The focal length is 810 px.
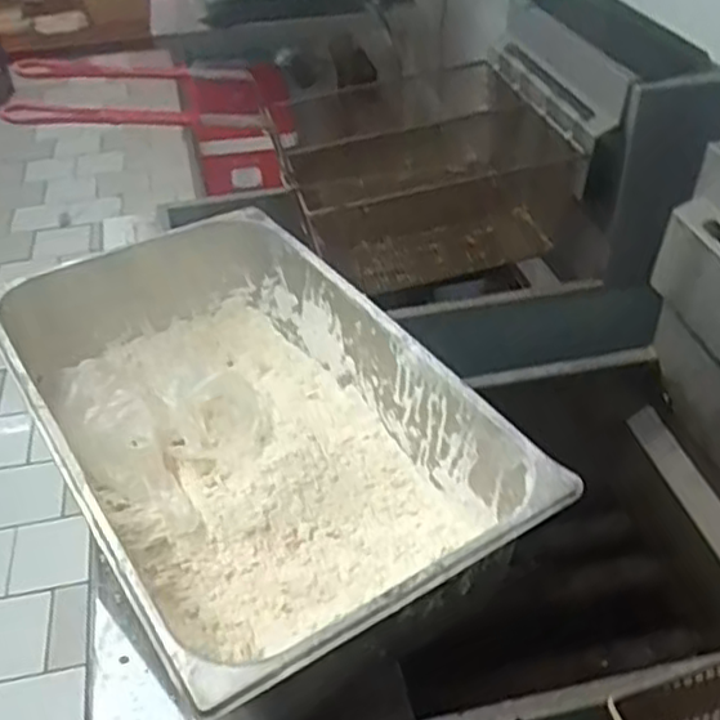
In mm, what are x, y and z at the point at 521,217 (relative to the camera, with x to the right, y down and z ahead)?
(203, -180, 1033)

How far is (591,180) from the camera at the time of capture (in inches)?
37.67

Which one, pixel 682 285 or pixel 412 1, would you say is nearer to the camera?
pixel 682 285

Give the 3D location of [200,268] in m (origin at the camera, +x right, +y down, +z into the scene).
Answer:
(-0.173, -0.099, 0.885)

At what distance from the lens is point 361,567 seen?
2.304 ft

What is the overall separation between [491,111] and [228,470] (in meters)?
0.61

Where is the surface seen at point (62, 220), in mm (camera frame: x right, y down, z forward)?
(-926, -432, 2544)

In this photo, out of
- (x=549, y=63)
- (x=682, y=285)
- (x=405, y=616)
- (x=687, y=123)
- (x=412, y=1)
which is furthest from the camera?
(x=412, y=1)

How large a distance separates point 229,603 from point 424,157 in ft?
2.37

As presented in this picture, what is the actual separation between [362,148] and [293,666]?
2.541ft

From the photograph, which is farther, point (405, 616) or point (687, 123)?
point (687, 123)

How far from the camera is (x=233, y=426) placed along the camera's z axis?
0.79 meters

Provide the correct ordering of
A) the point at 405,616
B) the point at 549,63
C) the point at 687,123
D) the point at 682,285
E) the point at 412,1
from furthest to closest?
the point at 412,1, the point at 549,63, the point at 687,123, the point at 682,285, the point at 405,616

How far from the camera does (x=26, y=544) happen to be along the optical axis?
175.3cm

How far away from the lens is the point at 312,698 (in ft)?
1.97

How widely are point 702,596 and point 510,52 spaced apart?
734 millimetres

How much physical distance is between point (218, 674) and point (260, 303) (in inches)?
20.09

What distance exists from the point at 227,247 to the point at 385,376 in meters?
0.24

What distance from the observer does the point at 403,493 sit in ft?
2.50

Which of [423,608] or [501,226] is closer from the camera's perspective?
[423,608]

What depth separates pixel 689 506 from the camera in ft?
2.92

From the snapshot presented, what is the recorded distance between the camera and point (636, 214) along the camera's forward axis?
0.98 m

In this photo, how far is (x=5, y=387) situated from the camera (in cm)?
202.4
